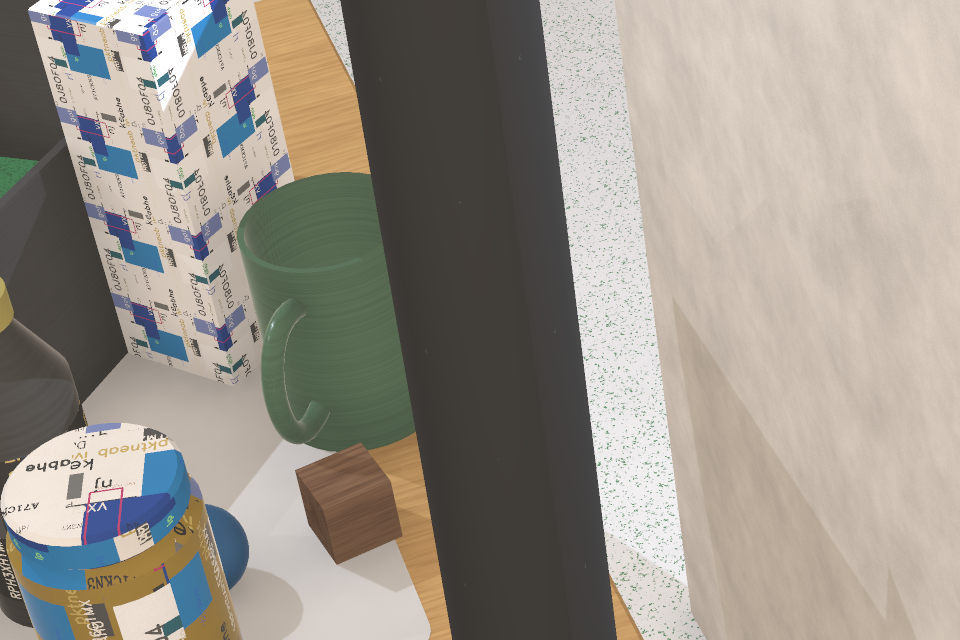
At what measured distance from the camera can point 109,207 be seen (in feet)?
3.512

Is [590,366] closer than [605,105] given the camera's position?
Yes

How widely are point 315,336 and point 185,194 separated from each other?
0.293 ft

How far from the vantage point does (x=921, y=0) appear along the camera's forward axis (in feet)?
3.214

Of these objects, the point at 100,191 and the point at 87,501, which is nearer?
the point at 87,501

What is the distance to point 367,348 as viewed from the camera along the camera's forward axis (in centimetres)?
101.5

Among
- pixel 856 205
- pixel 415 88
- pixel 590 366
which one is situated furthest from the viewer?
pixel 590 366

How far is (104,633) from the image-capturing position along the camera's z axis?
0.829 meters

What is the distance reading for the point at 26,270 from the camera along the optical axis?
3.446 feet

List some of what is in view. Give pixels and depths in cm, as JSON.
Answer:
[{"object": "jar", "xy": [115, 540], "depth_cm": 80.9}, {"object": "box", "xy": [169, 164], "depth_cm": 102.6}]

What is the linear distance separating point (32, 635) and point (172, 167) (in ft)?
0.692

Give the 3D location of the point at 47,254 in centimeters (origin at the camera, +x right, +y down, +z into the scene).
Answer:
(-19.6, -3.0, 106.2)

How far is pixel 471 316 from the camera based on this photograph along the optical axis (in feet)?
1.690

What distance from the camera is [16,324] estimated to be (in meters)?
0.927

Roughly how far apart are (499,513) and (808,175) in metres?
0.683

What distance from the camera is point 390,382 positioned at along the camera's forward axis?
3.379ft

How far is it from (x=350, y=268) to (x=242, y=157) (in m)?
0.103

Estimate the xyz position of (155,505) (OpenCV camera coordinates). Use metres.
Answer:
(-0.113, 0.065, 0.817)
